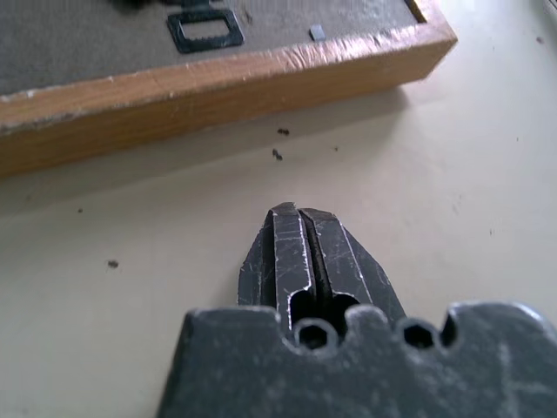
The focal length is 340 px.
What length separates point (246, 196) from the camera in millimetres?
113

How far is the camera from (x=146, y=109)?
9.7 centimetres

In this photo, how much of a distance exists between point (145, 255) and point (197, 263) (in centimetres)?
1.5

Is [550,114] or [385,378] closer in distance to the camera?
[385,378]

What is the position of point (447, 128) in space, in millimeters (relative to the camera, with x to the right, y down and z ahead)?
(73, -34, 143)

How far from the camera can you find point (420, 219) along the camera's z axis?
0.12 metres

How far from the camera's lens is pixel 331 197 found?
4.74 inches

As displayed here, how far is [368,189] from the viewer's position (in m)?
0.12

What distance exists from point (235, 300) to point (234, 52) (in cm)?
7.7

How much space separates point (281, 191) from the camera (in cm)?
11.8

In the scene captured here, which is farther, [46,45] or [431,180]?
[431,180]

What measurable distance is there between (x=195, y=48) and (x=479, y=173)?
0.12 meters

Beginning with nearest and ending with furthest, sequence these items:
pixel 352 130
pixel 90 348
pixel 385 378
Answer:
pixel 385 378 < pixel 90 348 < pixel 352 130

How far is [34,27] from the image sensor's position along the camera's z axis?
96 mm

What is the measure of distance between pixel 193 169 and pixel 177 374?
0.08m

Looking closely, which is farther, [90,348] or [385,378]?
[90,348]

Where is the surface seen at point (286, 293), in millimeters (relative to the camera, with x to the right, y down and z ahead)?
(2, 16, 63)

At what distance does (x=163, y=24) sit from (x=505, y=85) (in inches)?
6.32

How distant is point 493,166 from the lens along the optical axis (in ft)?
0.46

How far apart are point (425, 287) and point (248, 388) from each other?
0.09m

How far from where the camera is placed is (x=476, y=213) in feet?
0.43

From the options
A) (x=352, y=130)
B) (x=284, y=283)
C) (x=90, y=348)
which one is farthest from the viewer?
(x=352, y=130)

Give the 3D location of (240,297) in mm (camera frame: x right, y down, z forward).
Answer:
(-7, 17, 68)
